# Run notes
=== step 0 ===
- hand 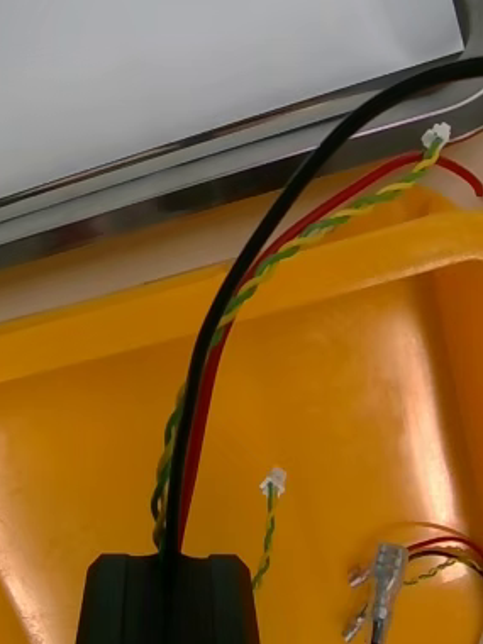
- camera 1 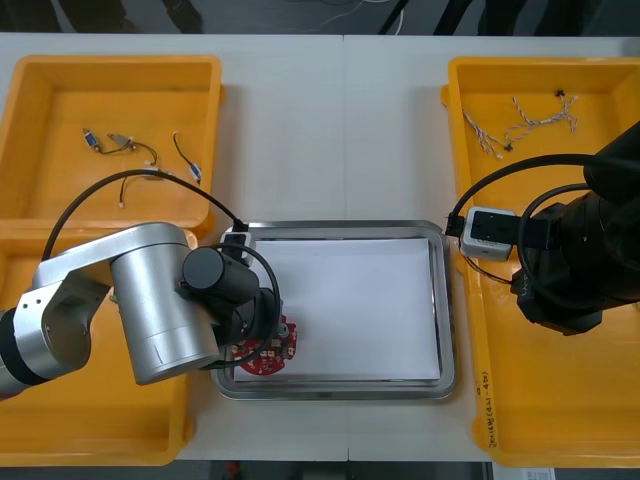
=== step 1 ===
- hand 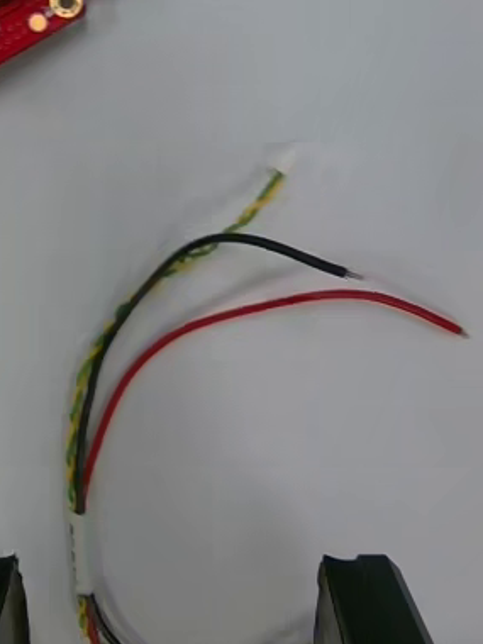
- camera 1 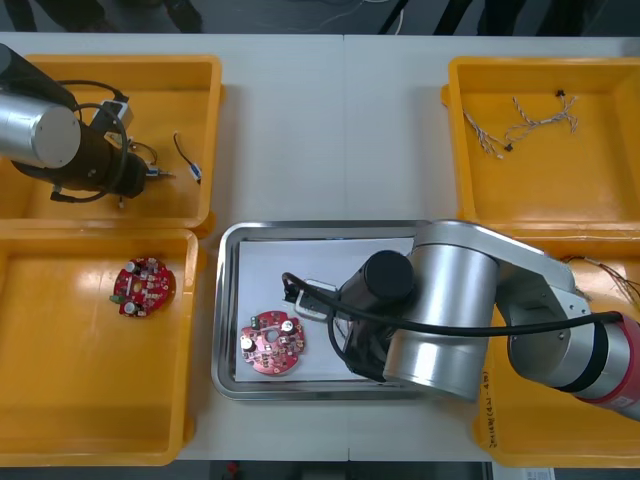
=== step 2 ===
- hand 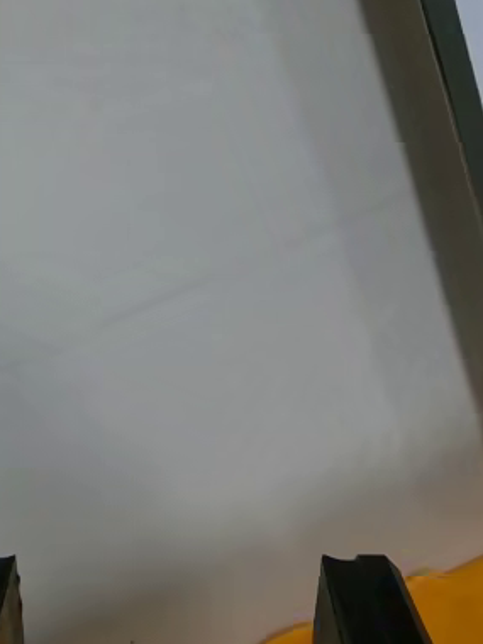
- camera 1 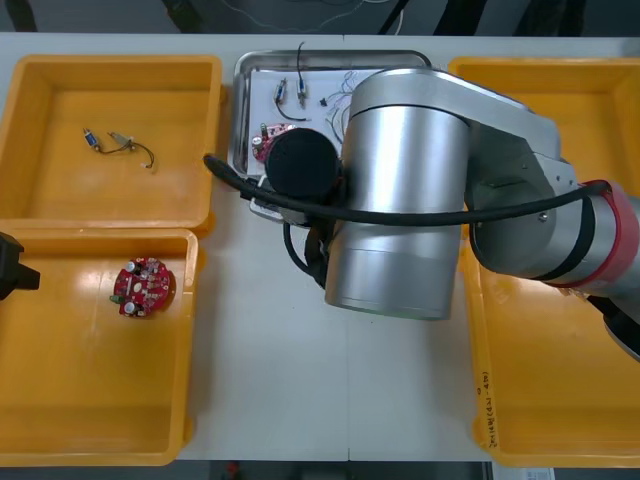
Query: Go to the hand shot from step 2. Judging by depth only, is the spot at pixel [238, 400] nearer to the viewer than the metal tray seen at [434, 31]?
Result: no
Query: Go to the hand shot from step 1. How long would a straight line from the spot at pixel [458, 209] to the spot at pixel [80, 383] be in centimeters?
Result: distance from the spot at pixel [458, 209] to the spot at pixel [80, 383] is roughly 9.2 centimetres
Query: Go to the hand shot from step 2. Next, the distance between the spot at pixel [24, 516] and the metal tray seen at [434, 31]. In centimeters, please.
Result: The vector from the spot at pixel [24, 516] to the metal tray seen at [434, 31] has a length of 24.0 centimetres.
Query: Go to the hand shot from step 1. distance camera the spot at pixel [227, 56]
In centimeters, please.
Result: The camera depth at the spot at pixel [227, 56] is 13.1 centimetres.
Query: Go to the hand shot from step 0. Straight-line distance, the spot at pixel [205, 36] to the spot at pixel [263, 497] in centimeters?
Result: As the crow flies, the spot at pixel [205, 36] to the spot at pixel [263, 497] is 19.7 centimetres.
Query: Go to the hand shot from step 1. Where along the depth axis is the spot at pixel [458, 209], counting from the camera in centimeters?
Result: The spot at pixel [458, 209] lies at roughly 14.5 centimetres from the camera.
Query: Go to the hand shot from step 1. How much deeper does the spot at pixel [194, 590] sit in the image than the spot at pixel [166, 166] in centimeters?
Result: Subtracting the depth of the spot at pixel [166, 166] from that of the spot at pixel [194, 590] gives 3.8 centimetres.
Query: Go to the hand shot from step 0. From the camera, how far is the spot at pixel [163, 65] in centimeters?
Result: Seen from the camera, the spot at pixel [163, 65] lies at a depth of 23.3 centimetres.
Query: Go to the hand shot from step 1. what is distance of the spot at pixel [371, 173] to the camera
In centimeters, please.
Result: The camera is separated from the spot at pixel [371, 173] by 14.1 centimetres.
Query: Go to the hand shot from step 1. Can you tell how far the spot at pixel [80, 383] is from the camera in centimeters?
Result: From the lens, the spot at pixel [80, 383] is about 15.5 centimetres away.
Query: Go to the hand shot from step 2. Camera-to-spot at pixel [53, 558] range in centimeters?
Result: Along the camera's viewing axis, the spot at pixel [53, 558] is 27.8 centimetres out.
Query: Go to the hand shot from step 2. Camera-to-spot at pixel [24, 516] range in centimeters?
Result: Along the camera's viewing axis, the spot at pixel [24, 516] is 26.9 centimetres out.
